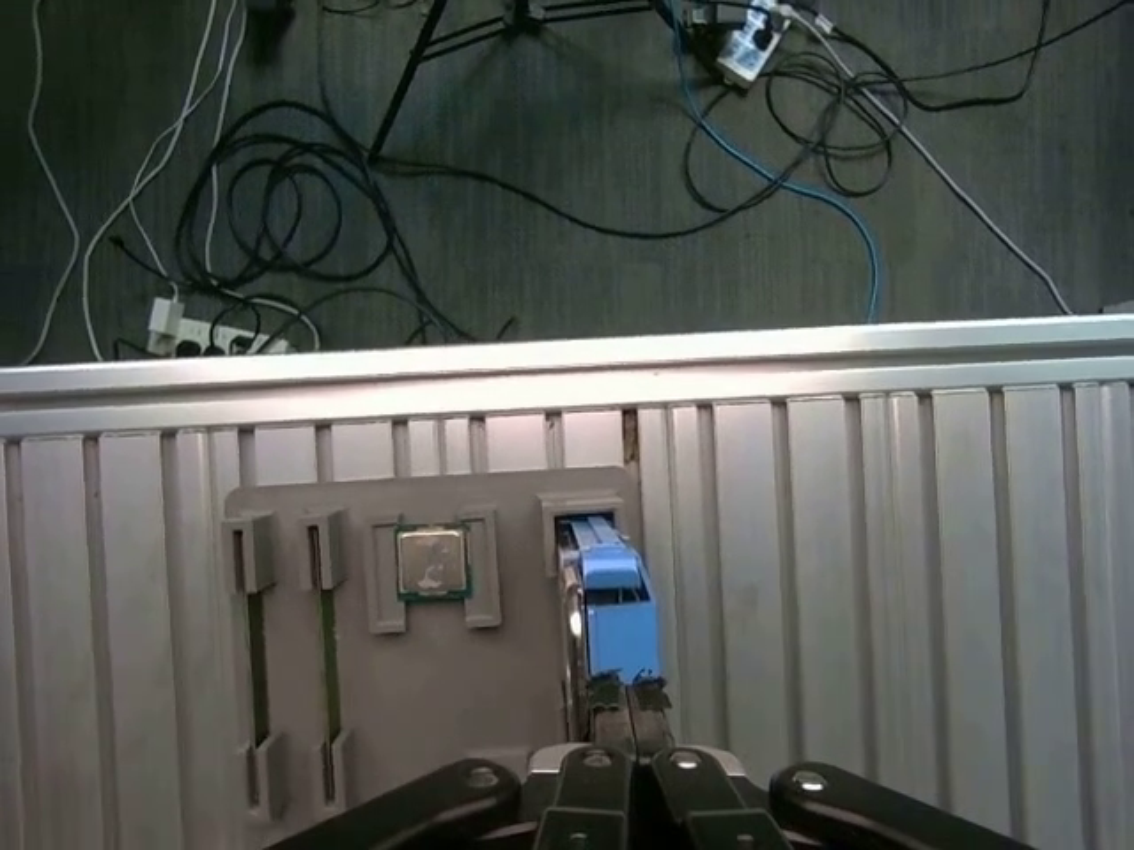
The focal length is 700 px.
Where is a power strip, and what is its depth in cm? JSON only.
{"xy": [174, 335], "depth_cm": 115.7}
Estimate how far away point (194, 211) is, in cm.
118.2
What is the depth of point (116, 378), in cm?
35.6
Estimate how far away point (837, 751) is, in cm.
36.8
